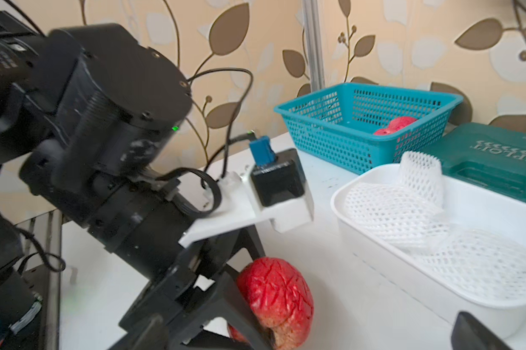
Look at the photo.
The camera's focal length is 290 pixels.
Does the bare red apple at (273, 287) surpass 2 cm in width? Yep.
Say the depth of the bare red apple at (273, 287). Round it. Approximately 0.22 m.
